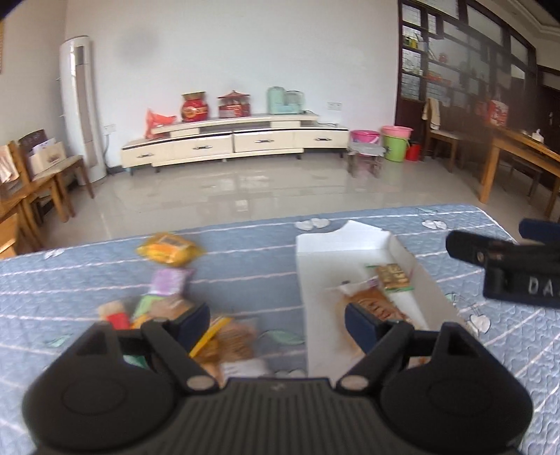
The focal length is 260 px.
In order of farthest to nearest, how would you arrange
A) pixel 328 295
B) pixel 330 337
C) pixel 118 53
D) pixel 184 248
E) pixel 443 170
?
pixel 443 170
pixel 118 53
pixel 184 248
pixel 328 295
pixel 330 337

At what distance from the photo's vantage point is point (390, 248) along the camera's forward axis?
394 mm

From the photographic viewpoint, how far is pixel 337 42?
6.383 ft

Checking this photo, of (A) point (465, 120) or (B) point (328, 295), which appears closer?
(B) point (328, 295)

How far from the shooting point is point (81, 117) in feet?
5.647

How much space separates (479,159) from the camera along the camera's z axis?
2.583 m

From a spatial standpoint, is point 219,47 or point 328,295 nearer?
point 328,295

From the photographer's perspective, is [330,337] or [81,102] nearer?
[330,337]

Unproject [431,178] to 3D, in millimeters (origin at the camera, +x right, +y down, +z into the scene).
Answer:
(1445, -628, 2102)

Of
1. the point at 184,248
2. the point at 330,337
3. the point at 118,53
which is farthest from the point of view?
the point at 118,53

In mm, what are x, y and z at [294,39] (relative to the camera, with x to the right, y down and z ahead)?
(158, -1941, 1899)

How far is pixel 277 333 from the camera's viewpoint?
0.292 metres

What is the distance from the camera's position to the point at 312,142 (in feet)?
7.609

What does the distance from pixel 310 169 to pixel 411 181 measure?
35.48 inches

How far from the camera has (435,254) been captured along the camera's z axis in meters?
0.404

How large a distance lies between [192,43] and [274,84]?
2.978ft

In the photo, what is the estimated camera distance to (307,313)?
31.5cm

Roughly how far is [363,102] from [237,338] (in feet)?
9.127

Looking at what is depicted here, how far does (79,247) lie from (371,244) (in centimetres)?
57.0

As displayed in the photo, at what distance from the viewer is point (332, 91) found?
2245mm

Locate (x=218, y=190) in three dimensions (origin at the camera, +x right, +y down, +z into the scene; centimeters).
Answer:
(-43.7, -40.1, 185.7)

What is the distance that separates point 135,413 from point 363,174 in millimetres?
2226

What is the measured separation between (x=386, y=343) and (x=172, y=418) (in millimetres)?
68
